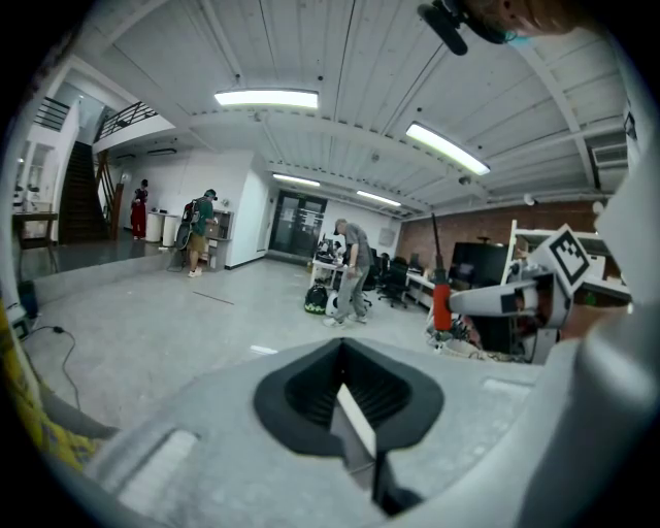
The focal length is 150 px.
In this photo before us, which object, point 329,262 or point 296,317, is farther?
point 329,262

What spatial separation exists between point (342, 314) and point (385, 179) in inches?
123.03

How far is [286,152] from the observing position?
9.441 ft

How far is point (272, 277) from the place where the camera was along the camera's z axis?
10.851ft

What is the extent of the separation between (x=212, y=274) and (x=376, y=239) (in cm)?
478.0

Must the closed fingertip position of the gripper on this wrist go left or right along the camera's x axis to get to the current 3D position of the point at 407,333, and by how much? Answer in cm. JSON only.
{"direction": "right", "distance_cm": 111.9}

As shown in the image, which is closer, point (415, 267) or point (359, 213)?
point (415, 267)

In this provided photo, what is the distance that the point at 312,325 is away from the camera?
75.73 inches

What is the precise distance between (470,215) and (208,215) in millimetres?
5082

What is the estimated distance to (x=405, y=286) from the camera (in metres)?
3.456

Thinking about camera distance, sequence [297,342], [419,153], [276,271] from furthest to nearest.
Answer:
[276,271] → [419,153] → [297,342]

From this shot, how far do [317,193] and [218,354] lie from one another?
15.482 ft

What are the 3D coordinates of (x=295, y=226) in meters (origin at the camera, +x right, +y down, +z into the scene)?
(-1.354, -1.174, 5.035)

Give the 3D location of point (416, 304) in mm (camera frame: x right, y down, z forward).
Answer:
(2099, 1141, 3752)

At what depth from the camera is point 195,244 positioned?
2125 millimetres

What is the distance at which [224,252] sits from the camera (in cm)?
287.4

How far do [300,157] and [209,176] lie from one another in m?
2.097

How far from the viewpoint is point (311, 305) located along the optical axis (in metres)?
2.204

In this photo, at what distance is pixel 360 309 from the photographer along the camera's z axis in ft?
7.362

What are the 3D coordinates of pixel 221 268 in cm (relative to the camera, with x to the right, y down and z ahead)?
(-242.7, 15.3, 285.7)

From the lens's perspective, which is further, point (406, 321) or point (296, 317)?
point (406, 321)

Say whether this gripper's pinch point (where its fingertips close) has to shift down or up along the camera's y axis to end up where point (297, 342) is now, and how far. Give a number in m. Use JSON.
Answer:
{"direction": "down", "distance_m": 0.809}

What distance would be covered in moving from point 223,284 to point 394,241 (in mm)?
4969

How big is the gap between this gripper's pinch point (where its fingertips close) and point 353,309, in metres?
2.710

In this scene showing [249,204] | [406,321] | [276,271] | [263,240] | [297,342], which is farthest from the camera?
[263,240]

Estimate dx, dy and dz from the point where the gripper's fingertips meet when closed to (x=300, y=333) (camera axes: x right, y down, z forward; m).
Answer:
(-0.419, 0.787, 1.578)

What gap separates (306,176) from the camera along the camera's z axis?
363.6 cm
